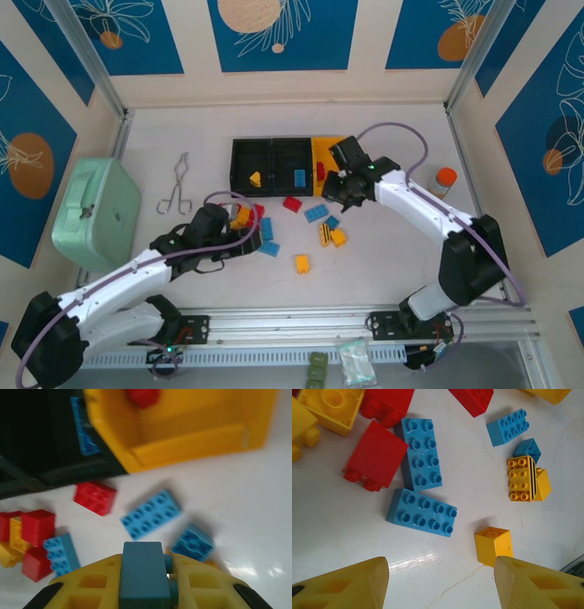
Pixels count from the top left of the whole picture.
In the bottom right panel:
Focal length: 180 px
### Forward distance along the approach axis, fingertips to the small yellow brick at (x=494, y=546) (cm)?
9.3 centimetres.

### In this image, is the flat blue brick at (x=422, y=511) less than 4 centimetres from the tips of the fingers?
No.

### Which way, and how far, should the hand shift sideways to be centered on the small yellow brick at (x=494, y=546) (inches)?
Right 2.4 inches.

